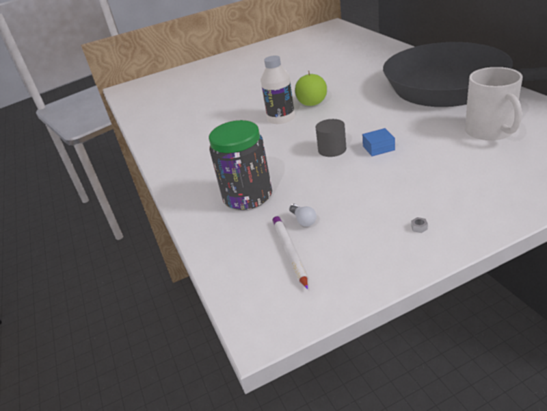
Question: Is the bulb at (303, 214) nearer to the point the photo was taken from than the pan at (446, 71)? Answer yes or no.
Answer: Yes

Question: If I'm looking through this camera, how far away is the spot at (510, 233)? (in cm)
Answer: 61.1 centimeters

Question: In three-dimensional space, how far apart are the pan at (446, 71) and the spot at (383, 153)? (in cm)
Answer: 33.8 centimeters

